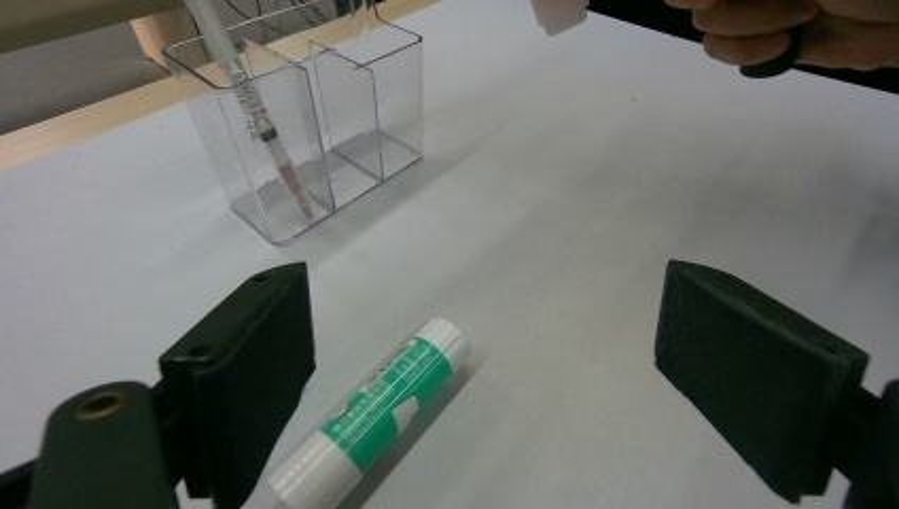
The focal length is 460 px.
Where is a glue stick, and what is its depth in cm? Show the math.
Location: (338, 452)
Edges: (350, 399), (393, 442)
Size in pixels = sqrt((393 - 350)^2 + (442 - 399)^2) = 61 px
Real size: about 2.4 cm
Distance = focal length * real size / size in pixels = 460 * 2.4 / 61 = 18.1 cm
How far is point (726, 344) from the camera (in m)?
0.079
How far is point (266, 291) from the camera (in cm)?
8.3
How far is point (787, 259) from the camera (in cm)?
27.5
